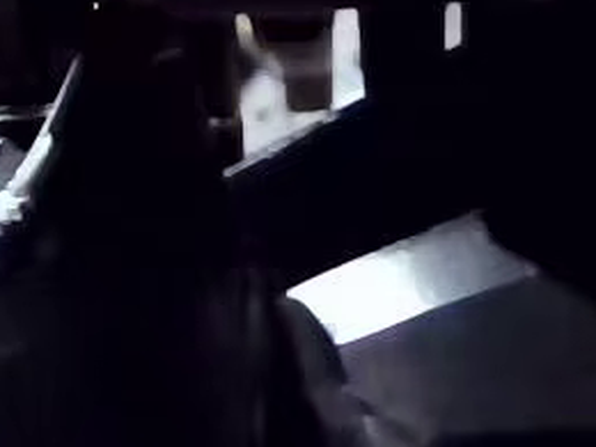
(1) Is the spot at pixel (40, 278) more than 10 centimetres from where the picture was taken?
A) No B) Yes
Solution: A)
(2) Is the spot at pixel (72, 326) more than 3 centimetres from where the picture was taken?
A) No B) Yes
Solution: B)
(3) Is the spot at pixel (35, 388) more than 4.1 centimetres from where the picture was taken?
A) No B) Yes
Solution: B)
